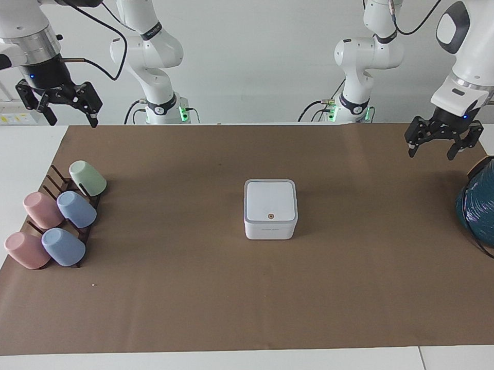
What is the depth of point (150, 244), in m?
0.939
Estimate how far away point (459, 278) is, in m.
0.898
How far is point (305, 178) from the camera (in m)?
1.098
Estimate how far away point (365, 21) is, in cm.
105.9
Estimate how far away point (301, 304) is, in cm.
84.5
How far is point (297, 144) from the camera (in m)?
1.189
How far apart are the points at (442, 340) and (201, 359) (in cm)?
60.5
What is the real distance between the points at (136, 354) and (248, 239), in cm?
40.8
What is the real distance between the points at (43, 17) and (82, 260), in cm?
63.4
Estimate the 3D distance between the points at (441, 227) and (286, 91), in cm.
121.8
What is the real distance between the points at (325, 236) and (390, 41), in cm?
70.3
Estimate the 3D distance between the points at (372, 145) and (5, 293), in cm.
122.9
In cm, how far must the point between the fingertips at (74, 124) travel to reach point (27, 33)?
21.9
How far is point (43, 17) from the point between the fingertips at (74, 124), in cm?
22.9
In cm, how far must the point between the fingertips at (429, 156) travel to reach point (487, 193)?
27.6
